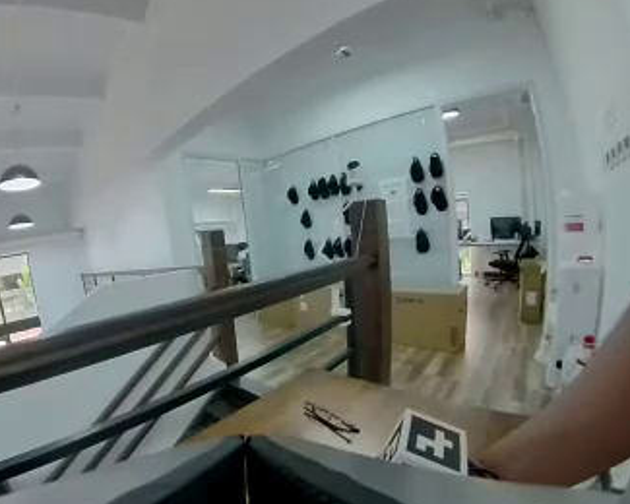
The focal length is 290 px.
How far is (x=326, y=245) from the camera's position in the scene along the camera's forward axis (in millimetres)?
3793

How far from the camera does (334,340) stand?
10.028ft

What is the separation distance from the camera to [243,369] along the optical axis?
2.456 ft

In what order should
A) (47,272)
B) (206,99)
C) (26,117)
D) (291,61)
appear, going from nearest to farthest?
(291,61) → (206,99) → (26,117) → (47,272)

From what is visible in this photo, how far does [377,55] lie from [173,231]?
2.88 m

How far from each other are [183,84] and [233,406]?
259.3cm

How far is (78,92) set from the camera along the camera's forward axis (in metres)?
2.83

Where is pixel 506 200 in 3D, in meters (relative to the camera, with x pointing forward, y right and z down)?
(5.545, 3.770, -1.062)

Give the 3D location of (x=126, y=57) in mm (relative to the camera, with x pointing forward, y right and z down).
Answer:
(2594, -1949, -2301)

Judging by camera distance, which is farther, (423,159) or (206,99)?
(423,159)

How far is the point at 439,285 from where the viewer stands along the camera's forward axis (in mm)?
2899

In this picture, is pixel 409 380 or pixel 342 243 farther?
pixel 342 243

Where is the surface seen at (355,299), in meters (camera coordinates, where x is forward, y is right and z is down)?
(1.290, 0.181, 0.204)

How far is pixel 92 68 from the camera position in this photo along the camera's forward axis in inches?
107.09

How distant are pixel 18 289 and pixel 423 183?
7.01m

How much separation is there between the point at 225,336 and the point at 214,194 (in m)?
2.51

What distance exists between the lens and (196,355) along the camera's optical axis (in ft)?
6.86

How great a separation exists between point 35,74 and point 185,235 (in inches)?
109.91

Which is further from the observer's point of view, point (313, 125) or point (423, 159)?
point (313, 125)

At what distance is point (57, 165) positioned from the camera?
4.00 metres

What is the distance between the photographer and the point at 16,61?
190.8 cm

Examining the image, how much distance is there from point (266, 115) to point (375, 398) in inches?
161.47

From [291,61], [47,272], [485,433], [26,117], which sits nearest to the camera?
[485,433]
